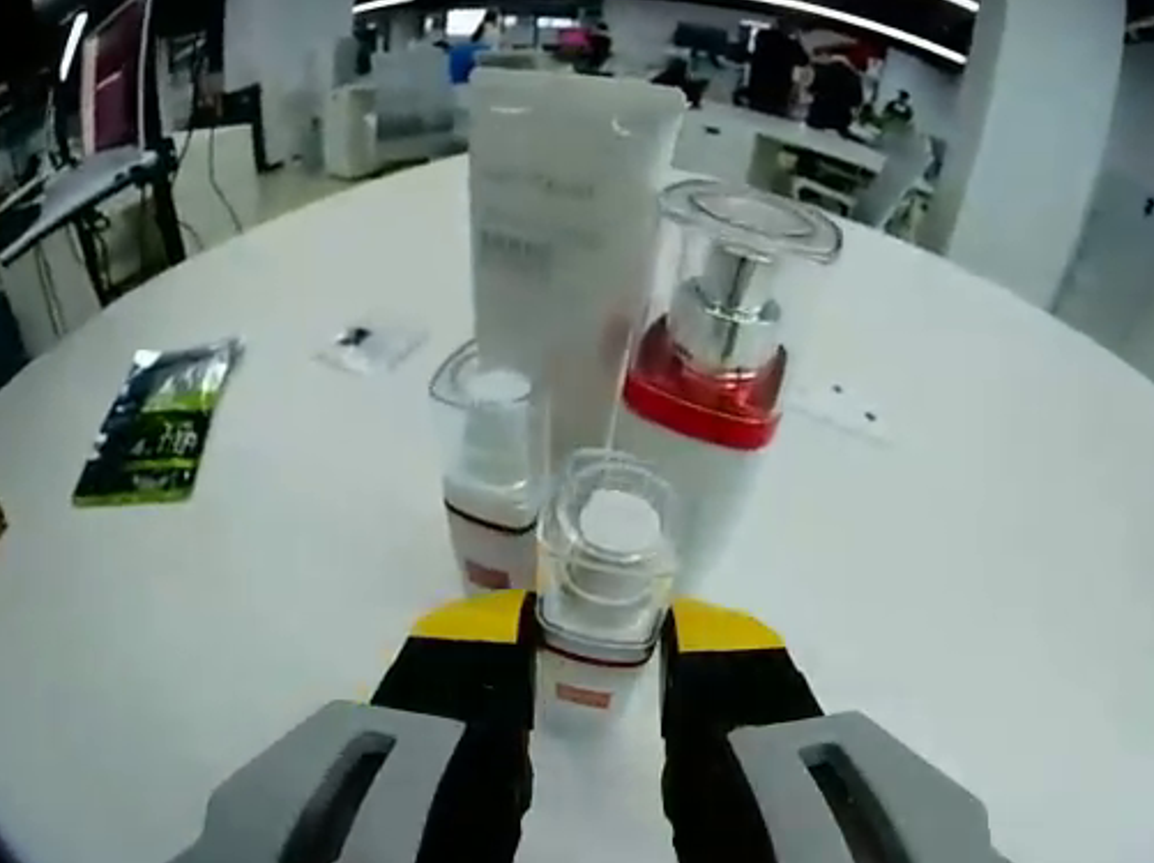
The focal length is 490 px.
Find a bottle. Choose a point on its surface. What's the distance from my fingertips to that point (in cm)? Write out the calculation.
Where the fingertips would meet: pixel (634, 572), depth: about 12.8 cm
Bottle: pixel (745, 251), depth: about 9.2 cm
Ahead = object depth - fingertip depth = 9.2 - 12.8 = -3.6 cm
Right of the fingertips: about 1.9 cm
Down from the fingertips: about -8.0 cm
Total distance = sqrt(ahead^2 + right^2 + down^2) = sqrt((-3.6)^2 + 1.9^2 + (-8.0)^2) = 9.0 cm
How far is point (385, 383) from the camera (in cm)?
28.9
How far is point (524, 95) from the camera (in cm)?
9.6
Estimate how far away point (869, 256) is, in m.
0.60
